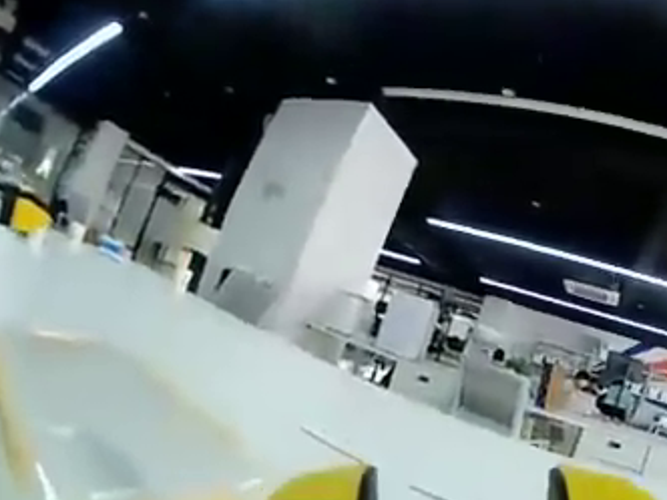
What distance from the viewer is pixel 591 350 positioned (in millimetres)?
4138

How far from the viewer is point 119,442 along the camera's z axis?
306 millimetres

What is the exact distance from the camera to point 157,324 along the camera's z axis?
84.7 cm

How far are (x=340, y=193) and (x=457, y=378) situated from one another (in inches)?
70.17

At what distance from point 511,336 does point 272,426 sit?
4.777m

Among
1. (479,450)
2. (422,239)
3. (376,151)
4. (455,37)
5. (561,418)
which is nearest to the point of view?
(479,450)

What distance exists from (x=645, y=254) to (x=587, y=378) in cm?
172.1

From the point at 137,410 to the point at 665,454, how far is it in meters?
2.465

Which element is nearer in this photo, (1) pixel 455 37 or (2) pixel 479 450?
(2) pixel 479 450

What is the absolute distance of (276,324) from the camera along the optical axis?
3095mm

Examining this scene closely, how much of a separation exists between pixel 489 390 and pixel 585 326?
3082 mm

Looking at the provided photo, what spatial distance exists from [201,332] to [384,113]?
127.95 inches

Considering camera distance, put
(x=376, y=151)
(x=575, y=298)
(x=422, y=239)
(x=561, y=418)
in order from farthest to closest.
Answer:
1. (x=422, y=239)
2. (x=575, y=298)
3. (x=376, y=151)
4. (x=561, y=418)

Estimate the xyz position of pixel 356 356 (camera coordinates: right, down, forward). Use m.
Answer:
(0.212, 1.066, 4.179)

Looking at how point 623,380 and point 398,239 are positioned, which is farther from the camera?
point 398,239

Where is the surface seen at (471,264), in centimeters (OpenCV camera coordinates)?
(171.2, 17.0, 506.9)

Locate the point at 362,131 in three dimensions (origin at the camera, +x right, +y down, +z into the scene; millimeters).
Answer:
(209, -996, 3479)

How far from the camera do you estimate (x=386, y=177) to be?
394.2 centimetres

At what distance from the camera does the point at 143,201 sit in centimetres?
621.7

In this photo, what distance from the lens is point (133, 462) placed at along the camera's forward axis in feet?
0.939

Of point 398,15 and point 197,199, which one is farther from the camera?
point 197,199

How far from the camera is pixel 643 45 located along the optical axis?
1744 millimetres

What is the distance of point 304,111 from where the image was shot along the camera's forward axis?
385.0cm
